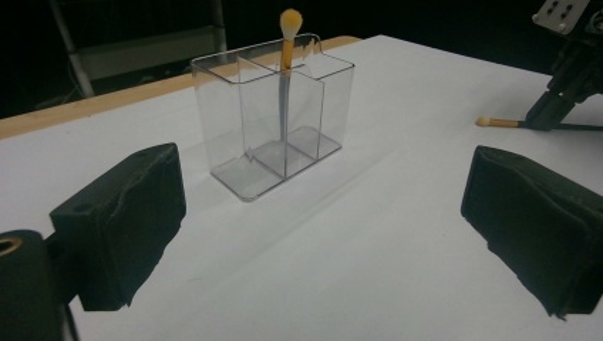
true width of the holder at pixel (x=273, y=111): 13.1 centimetres.
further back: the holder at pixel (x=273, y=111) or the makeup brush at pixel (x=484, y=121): The makeup brush.
